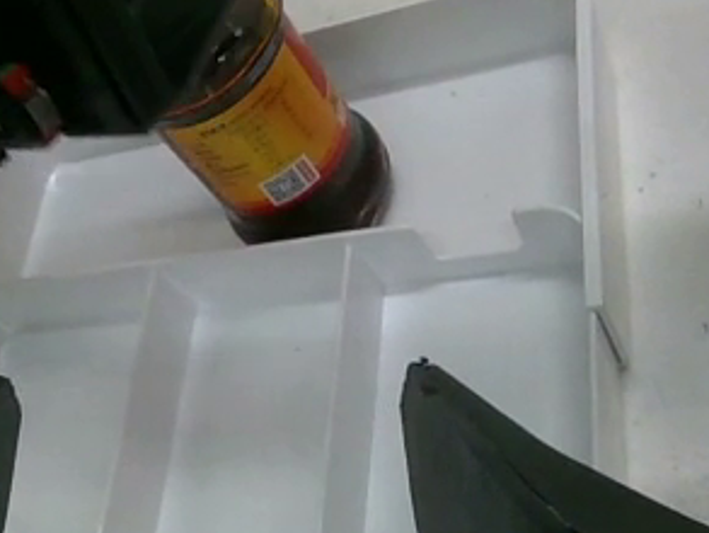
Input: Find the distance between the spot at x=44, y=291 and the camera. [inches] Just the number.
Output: 14.9
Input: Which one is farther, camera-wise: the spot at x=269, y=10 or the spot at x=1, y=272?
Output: spot at x=1, y=272
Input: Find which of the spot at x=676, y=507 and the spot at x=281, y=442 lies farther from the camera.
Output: spot at x=281, y=442
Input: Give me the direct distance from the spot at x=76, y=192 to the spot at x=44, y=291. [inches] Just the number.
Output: 3.2
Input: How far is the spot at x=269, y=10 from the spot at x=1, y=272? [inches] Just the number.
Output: 8.1
